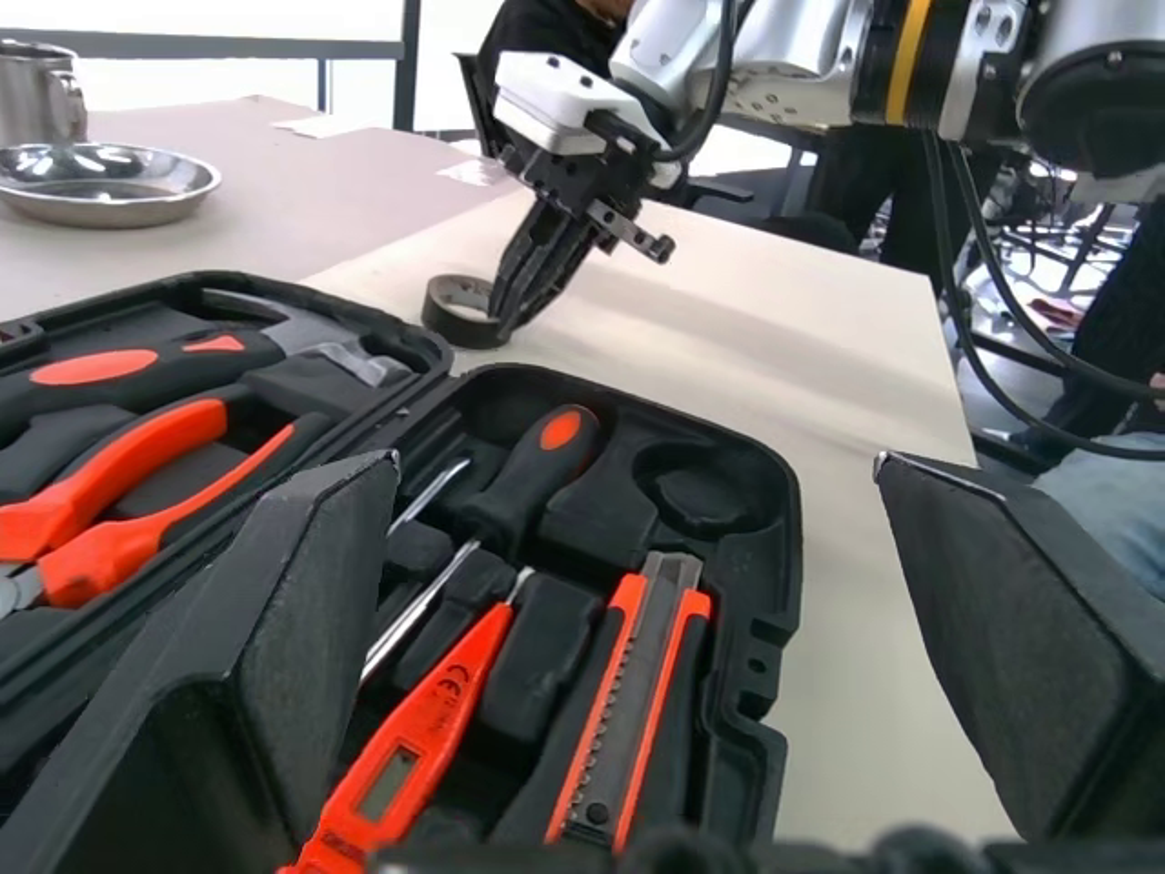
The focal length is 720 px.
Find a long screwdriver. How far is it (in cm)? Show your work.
Pixel: (386, 787)
Endpoints: (394, 711), (454, 752)
Size in the image = sqrt((454 - 394)**2 + (752 - 711)**2) = 73 px
True size ~ 1.7 cm
Distance = focal length * true size / size in the image = 720 * 1.7 / 73 = 16.8 cm
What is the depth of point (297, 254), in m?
0.452
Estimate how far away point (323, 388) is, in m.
0.271
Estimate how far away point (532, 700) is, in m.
0.175
